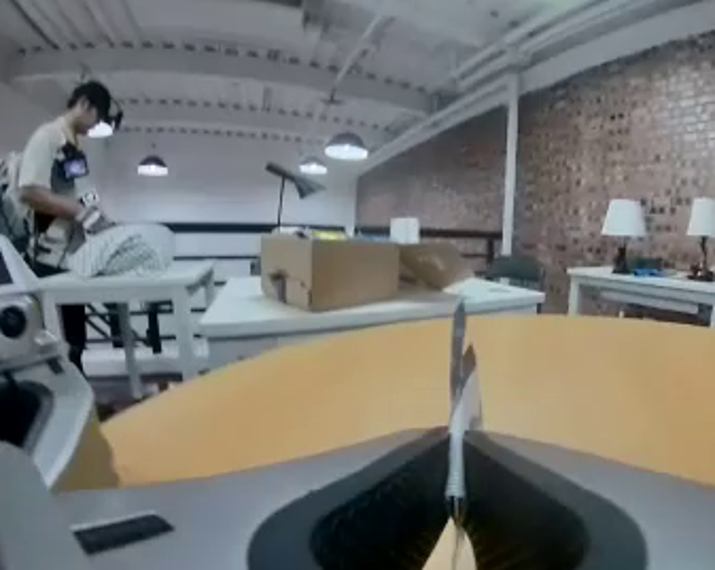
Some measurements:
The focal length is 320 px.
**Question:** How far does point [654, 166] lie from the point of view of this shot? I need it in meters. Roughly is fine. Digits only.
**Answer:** 1.3

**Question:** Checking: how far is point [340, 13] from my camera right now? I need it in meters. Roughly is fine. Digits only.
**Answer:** 2.3

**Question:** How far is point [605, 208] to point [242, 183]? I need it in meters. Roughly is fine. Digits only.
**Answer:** 5.0

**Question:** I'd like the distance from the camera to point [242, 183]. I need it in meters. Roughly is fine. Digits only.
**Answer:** 5.1

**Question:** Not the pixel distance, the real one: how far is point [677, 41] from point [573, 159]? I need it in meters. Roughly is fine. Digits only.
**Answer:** 1.1

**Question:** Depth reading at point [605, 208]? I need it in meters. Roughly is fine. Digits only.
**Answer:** 1.7

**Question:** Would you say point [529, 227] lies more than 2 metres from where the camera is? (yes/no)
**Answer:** Yes.

